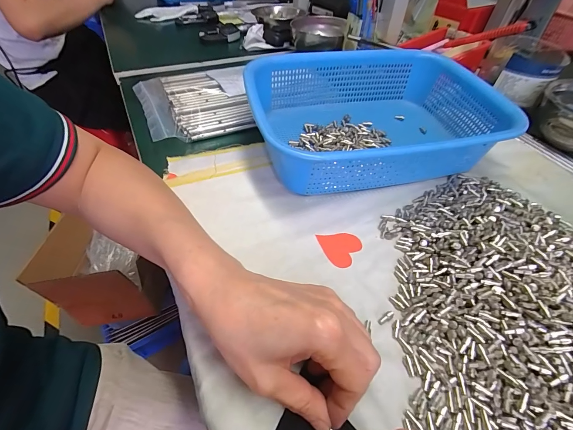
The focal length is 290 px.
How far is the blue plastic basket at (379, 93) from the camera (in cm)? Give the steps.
Edge pixels: (258, 129), (519, 107)
Physical size ≈ 31.8 cm
Apparent size = sqrt((519 - 258)^2 + (129 - 107)^2) = 262 px
Depth = focal length * physical size / apparent size = 290 * 31.8 / 262 = 35.2 cm
